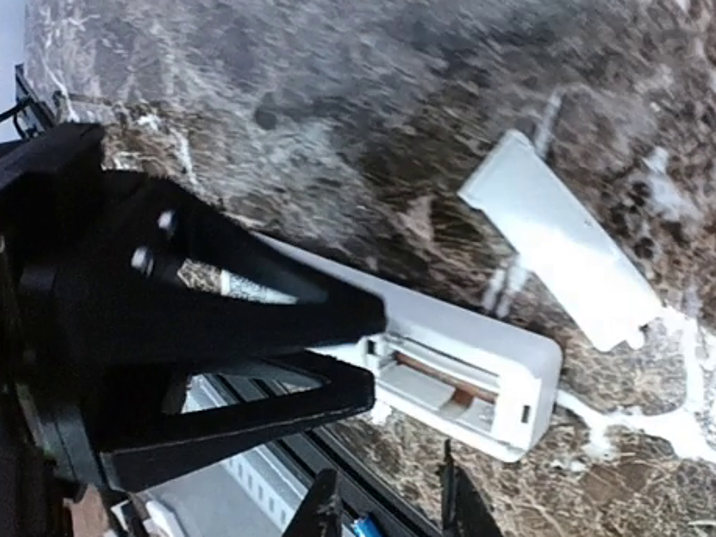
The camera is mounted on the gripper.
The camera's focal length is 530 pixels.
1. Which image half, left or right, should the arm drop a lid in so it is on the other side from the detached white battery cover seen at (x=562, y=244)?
Left.
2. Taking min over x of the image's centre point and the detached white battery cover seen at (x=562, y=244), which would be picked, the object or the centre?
The centre.
